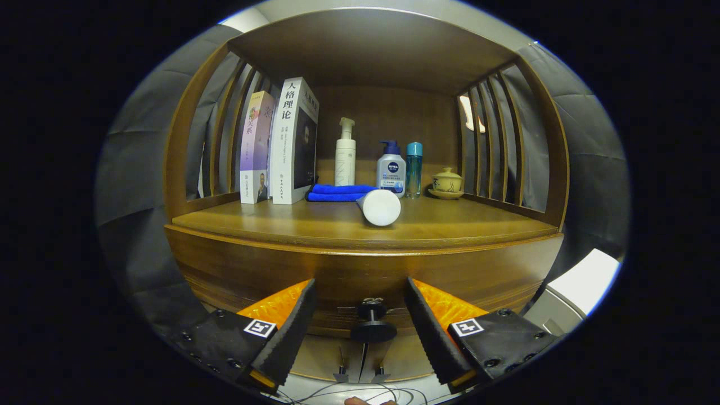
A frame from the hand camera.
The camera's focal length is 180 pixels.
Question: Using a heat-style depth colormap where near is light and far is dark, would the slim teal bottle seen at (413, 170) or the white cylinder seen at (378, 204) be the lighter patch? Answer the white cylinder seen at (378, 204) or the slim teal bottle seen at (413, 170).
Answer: the white cylinder

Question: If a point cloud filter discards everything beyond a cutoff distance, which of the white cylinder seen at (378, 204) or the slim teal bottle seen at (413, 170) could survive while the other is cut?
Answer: the white cylinder

